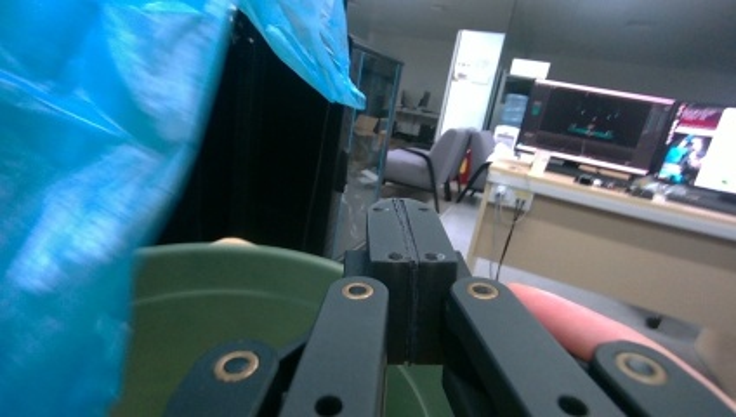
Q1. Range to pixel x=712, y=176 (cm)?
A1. 163.2cm

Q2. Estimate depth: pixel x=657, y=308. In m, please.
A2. 1.474m

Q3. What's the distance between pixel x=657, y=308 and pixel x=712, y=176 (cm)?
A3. 66.4cm

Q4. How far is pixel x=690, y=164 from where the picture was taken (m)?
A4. 1.676m

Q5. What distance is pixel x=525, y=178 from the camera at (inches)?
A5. 60.8in

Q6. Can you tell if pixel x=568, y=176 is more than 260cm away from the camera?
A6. No

